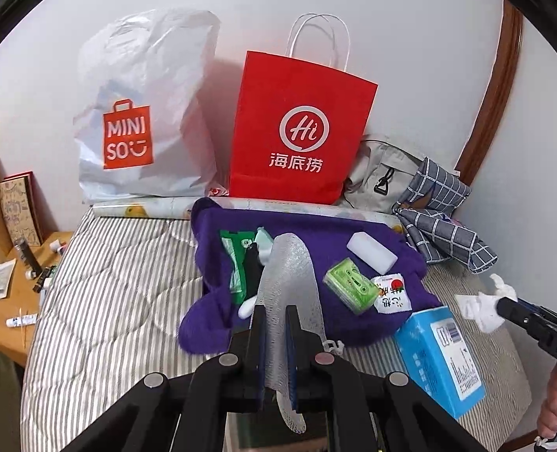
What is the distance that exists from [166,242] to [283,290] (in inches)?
10.62

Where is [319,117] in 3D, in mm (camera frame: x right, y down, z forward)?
(69, -182, 371)

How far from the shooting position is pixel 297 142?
0.397 meters

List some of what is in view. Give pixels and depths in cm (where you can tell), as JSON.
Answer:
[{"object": "purple towel", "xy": [330, 240], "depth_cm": 40.1}, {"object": "wooden bedside table", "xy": [8, 300]}, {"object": "white foam mesh sleeve", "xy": [290, 269]}, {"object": "white Miniso bag", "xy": [141, 128], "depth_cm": 27.8}, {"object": "red paper bag", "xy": [297, 136], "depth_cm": 38.9}, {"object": "striped bed", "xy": [113, 304], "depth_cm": 23.7}]

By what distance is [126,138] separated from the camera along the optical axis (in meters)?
0.281

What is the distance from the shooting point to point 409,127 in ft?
1.753

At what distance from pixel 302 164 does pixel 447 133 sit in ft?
1.663

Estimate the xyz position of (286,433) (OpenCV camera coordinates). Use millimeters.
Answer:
(7, 154, 130)

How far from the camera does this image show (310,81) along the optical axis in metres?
0.330

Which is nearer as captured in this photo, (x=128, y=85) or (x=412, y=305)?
(x=128, y=85)

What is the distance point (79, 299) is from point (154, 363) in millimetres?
141

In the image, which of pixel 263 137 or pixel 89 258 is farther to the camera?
pixel 263 137

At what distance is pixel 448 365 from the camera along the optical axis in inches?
7.84

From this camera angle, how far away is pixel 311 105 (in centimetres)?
35.7

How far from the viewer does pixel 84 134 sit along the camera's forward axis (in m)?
0.271

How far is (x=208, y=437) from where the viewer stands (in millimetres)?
38

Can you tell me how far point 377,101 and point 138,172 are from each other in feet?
1.688
